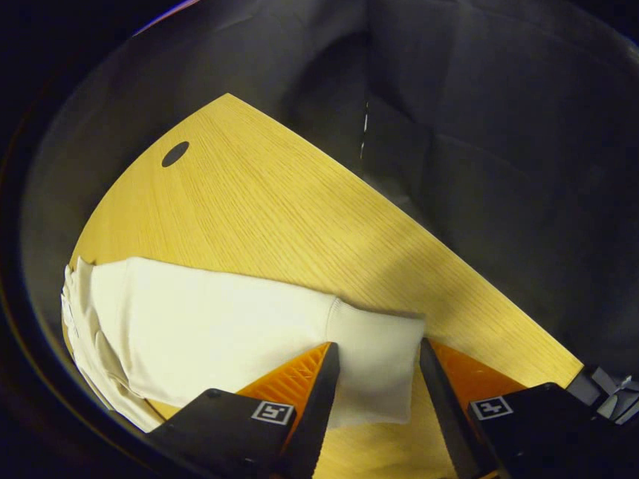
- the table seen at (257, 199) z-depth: 9.1 in
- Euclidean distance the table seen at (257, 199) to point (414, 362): 8.3 in
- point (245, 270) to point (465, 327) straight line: 7.1 in
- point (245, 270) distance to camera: 7.9 in
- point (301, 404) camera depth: 3.0 in
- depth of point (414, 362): 5.2 in
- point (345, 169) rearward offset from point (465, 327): 3.3 in
